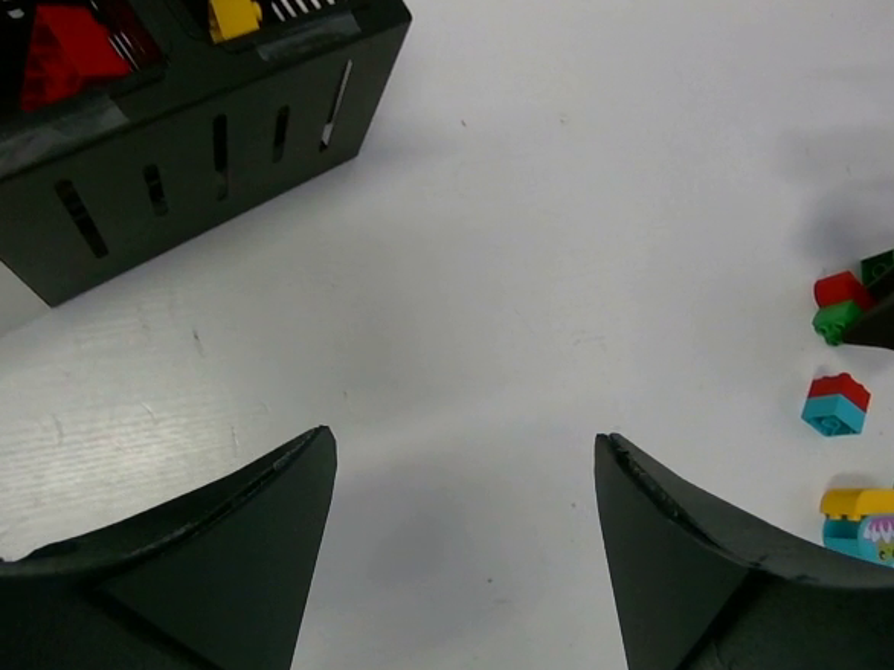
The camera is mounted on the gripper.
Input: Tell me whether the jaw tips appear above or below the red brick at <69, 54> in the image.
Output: below
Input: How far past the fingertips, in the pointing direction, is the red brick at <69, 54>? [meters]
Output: 0.167 meters
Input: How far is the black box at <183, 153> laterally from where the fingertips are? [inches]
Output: left: 4.7 inches
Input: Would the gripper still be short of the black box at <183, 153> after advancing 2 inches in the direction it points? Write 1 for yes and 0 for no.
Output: 1
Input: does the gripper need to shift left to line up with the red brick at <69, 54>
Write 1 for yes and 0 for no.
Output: 1
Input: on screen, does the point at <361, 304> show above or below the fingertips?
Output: above
